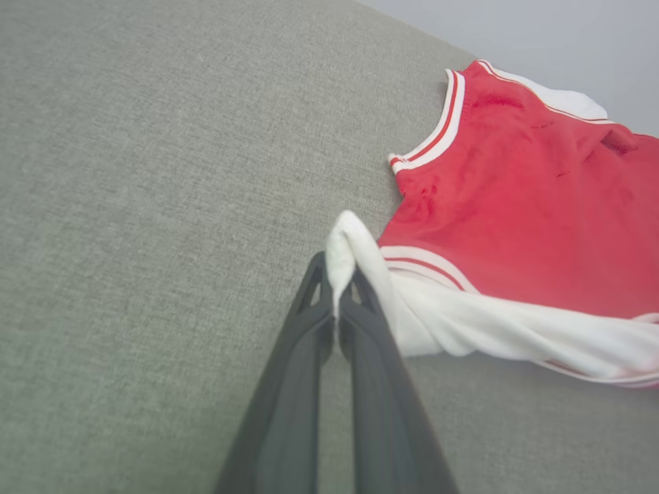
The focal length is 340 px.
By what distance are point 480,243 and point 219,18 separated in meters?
0.25

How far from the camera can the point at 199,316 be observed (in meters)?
0.14

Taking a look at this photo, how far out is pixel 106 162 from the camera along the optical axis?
0.16 metres

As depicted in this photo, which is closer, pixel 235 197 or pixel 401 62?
pixel 235 197

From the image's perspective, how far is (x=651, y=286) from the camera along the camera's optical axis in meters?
0.22

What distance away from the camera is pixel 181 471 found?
4.62 inches

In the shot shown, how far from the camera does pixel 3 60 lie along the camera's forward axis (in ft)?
0.59

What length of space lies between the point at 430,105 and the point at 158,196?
210 mm

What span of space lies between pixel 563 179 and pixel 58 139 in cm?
31.6

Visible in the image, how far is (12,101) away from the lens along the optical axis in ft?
0.55

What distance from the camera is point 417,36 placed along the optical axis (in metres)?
0.34

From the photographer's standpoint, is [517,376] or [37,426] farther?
[517,376]

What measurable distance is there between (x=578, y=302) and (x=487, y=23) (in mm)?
510

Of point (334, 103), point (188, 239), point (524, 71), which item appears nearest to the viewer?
point (188, 239)

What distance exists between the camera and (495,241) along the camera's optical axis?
0.20 meters

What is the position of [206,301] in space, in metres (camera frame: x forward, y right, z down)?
(0.143, -0.051, 0.022)

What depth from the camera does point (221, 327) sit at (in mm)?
140

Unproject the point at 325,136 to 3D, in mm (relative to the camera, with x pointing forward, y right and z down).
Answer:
(207, -2, -69)

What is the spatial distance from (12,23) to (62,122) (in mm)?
101

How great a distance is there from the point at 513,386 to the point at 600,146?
255 mm

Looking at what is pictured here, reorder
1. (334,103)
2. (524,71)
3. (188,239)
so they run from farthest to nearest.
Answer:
1. (524,71)
2. (334,103)
3. (188,239)

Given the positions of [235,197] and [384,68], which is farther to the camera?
[384,68]

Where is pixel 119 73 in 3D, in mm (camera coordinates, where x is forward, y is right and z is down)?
(194, -121, -100)
